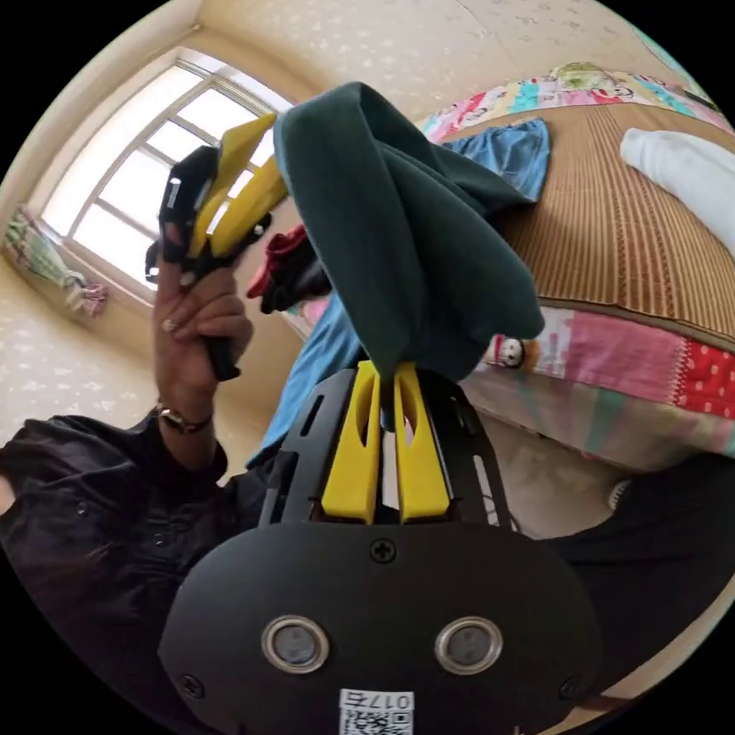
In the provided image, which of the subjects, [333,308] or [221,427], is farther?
[221,427]

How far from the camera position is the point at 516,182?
271mm

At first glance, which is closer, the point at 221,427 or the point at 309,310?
the point at 309,310

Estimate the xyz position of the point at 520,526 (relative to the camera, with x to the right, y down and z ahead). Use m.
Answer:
(0.474, 0.500, 0.538)

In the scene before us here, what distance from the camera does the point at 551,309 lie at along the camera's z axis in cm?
18.3

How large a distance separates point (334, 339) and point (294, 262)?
18.35 inches

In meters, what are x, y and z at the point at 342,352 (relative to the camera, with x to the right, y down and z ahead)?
(-0.045, -0.027, 0.416)

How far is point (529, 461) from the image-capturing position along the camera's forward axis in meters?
0.603

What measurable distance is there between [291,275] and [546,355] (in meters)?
0.756

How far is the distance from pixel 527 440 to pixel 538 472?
11.4 centimetres

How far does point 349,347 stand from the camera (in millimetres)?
413

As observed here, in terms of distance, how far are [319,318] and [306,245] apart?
1.258 ft

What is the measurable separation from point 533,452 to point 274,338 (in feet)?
5.378

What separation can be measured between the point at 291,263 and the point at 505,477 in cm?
102.0

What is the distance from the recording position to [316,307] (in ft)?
2.206

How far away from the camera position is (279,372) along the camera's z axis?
170.5 centimetres

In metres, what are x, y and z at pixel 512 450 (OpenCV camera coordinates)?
(0.482, 0.278, 0.663)

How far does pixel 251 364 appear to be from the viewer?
1.602 meters

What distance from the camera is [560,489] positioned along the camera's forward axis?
1.612 feet

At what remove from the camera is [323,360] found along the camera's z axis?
43.6 cm
